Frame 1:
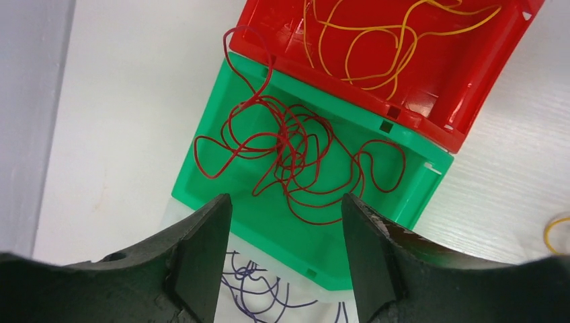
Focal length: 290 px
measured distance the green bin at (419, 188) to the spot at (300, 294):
0.155 m
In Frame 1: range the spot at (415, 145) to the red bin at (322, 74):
0.075 m
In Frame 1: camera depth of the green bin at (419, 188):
0.215 m
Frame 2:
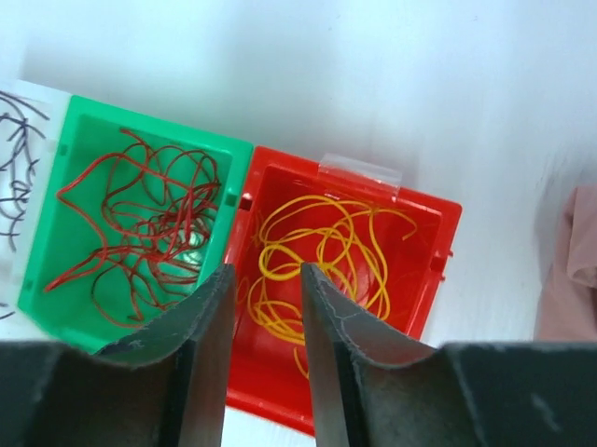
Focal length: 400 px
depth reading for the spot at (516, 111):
0.294 m
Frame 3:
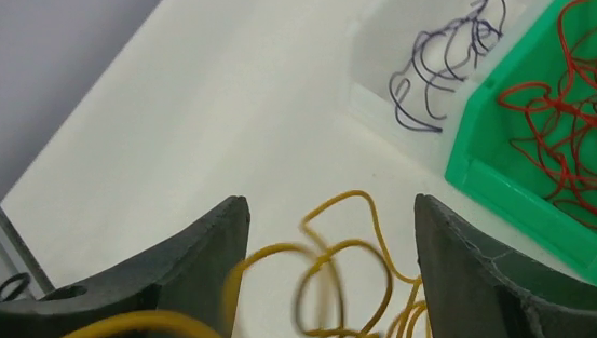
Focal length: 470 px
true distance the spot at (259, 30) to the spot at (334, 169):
0.215 m
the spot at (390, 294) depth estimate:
0.335 m
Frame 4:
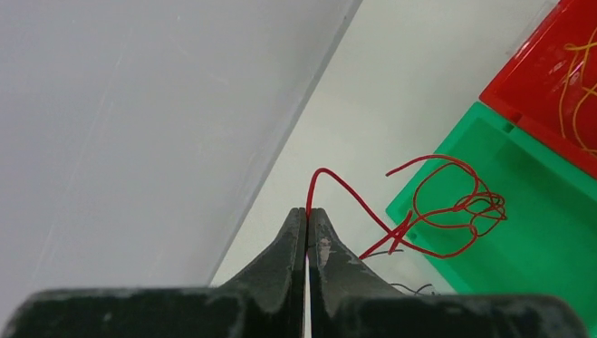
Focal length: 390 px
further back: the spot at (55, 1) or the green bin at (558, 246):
The spot at (55, 1)
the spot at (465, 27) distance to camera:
0.404 m
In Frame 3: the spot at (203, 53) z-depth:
0.557 m
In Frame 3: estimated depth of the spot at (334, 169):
0.402 m
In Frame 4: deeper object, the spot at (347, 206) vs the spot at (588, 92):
The spot at (347, 206)
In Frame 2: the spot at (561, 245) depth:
0.274 m
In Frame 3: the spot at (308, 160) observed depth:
0.420 m
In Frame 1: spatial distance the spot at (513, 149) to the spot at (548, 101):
0.043 m
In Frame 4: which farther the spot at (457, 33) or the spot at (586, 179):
The spot at (457, 33)
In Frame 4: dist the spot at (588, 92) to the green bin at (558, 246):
0.125 m
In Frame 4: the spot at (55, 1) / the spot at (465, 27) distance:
0.399 m
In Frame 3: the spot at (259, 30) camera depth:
0.527 m
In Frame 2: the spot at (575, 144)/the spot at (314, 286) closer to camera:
The spot at (314, 286)
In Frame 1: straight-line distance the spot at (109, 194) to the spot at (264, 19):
0.279 m
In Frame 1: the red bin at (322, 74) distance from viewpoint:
0.191 m
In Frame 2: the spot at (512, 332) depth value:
0.297 m
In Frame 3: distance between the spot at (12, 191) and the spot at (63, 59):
0.186 m
